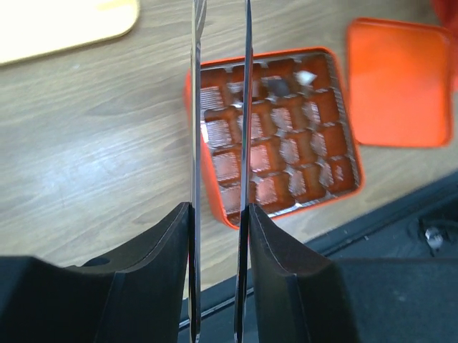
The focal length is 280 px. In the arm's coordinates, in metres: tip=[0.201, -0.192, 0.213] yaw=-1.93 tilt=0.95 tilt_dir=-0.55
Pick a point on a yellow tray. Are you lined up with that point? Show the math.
Yellow tray: at (37, 28)
Spot straight below the gripper: (183, 198)
Error right in the image ≈ -0.161 m
Error up in the image ≈ 0.189 m
Image right, in the arm's axes = (cos(yaw), sin(yaw)) = (cos(-1.93), sin(-1.93)) = (-0.352, -0.936)
Image up, in the arm's axes = (-sin(yaw), cos(yaw)) = (0.936, -0.352)
Move = error right * image right + error up * image up = -0.161 * (-0.352, -0.936) + 0.189 * (0.936, -0.352) = (0.234, 0.084) m
New position = tip + move = (0.201, -0.192) + (0.234, 0.084) = (0.435, -0.108) m
Length of the move = sqrt(0.234^2 + 0.084^2) = 0.249 m
Lined up (within 0.02 m)? 0.249 >= 0.02, so no
